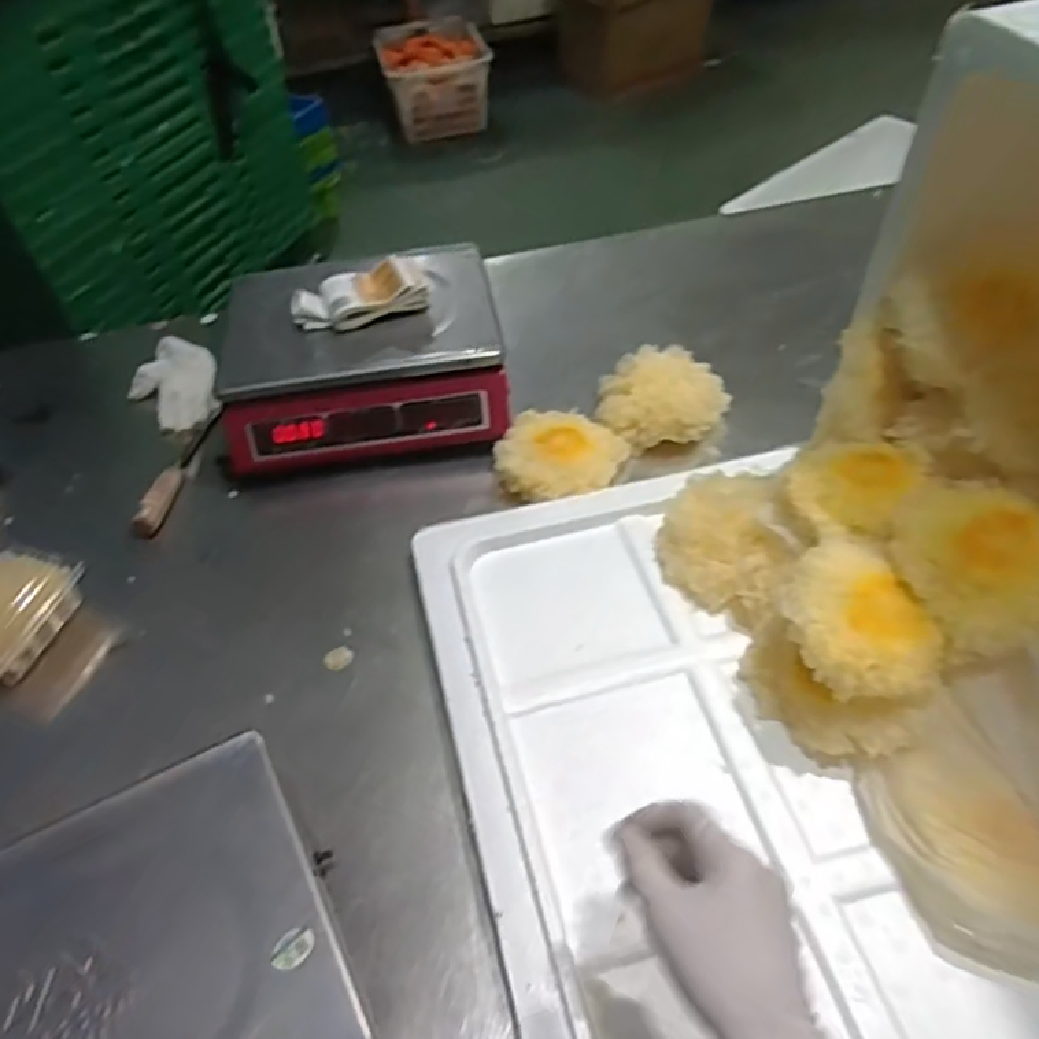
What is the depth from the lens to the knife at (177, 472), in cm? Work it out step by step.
Edges: (218, 405), (146, 538)
Real size across the line of sight ≈ 16.4 cm
Size in the image = √((218 - 146)² + (538 - 405)²) = 151 px
Focal length ≈ 790 px
Depth = focal length × real size / size in the image = 790 × 16.4 / 151 = 85.8 cm
